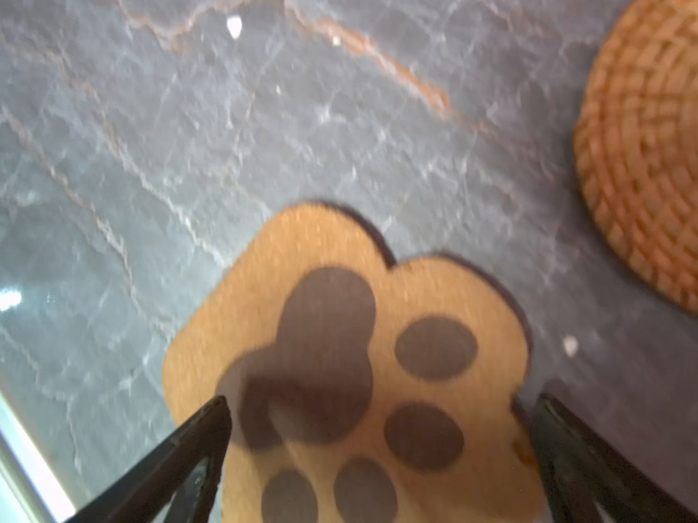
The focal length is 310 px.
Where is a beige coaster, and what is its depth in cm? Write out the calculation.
Pixel: (364, 361)
Opposite edges: (164, 366), (527, 361)
Span in the image = √((527 − 164)² + (366 − 361)²) = 363 px
Actual span ≈ 12.6 cm
Depth = focal length × actual span ÷ span in the image = 310 × 12.6 ÷ 363 = 10.8 cm
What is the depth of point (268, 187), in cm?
10.9
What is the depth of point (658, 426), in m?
0.095
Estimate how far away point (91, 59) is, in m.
0.118
